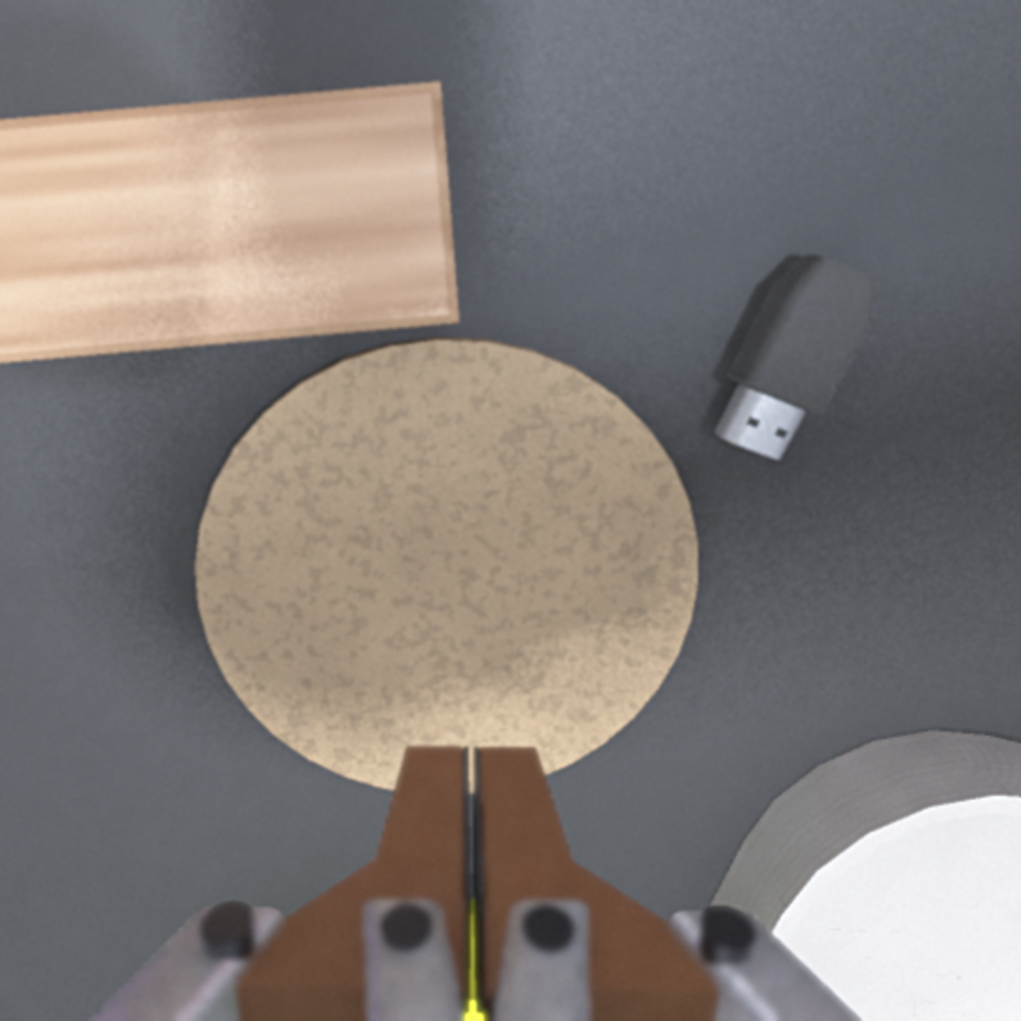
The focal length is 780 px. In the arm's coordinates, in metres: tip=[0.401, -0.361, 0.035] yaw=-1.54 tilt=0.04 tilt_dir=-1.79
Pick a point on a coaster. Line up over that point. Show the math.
Coaster: at (447, 558)
Going straight down, the gripper lands at: (455, 612)
Gap right in the image ~ -0.002 m
Gap up in the image ~ 0.011 m
Image right, in the arm's axes = (cos(yaw), sin(yaw)) = (cos(-1.54), sin(-1.54)) = (0.031, -1.000)
Image up, in the arm's axes = (-sin(yaw), cos(yaw)) = (1.000, 0.031)
Move = gap right * image right + gap up * image up = -0.002 * (0.031, -1.000) + 0.011 * (1.000, 0.031) = (0.011, 0.002) m
Goal = tip + move = (0.401, -0.361) + (0.011, 0.002) = (0.412, -0.359) m
Distance to move = sqrt(0.011**2 + 0.002**2) = 0.011 m
Already lined up (within 0.02 m)? 0.011 < 0.02, so yes
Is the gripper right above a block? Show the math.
Block: at (190, 222)
Going straight down, the gripper lands at: (455, 612)
Gap right in the image ~ -0.037 m
Gap up in the image ~ 0.066 m
Image right, in the arm's axes = (cos(yaw), sin(yaw)) = (cos(-1.54), sin(-1.54)) = (0.031, -1.000)
Image up, in the arm's axes = (-sin(yaw), cos(yaw)) = (1.000, 0.031)
Move = gap right * image right + gap up * image up = -0.037 * (0.031, -1.000) + 0.066 * (1.000, 0.031) = (0.065, 0.039) m
Goal = tip + move = (0.401, -0.361) + (0.065, 0.039) = (0.466, -0.322) m
Distance to move = sqrt(0.065**2 + 0.039**2) = 0.076 m
Lined up (within 0.02 m)? 0.076 >= 0.02, so no
